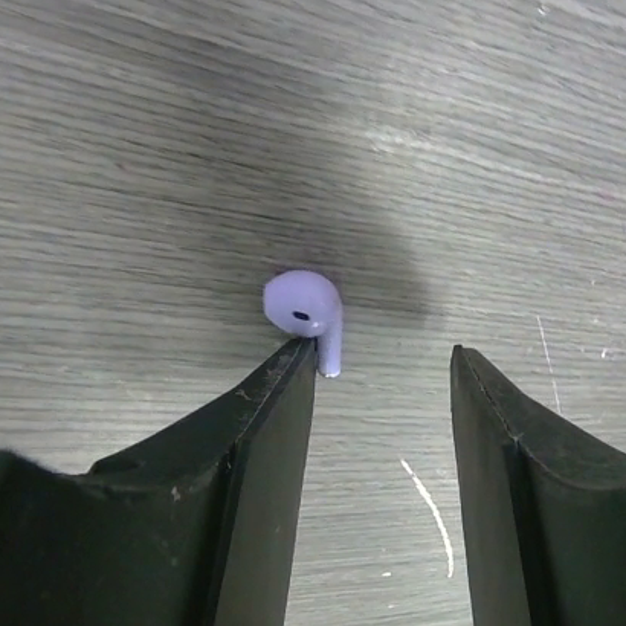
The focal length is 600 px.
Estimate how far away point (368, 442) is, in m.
0.178
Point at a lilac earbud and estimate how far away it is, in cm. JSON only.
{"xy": [301, 300], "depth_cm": 13.8}
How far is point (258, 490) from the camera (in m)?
0.087
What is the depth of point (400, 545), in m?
0.213
